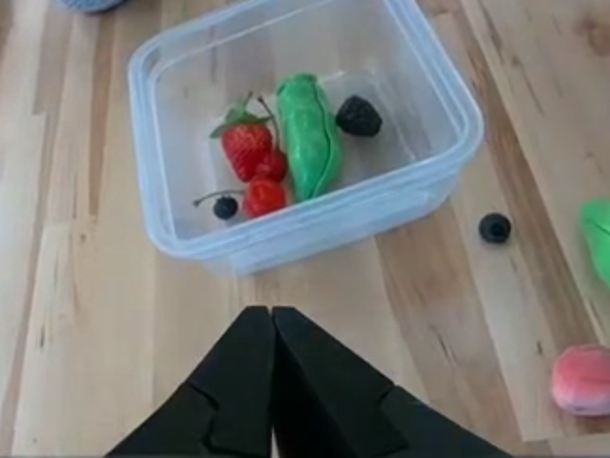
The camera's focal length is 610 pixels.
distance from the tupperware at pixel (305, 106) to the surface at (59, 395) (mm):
221
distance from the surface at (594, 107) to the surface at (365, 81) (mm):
131
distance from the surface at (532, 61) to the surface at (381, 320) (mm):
185
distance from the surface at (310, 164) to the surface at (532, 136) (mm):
122
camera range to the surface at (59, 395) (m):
0.330
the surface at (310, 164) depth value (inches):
13.7
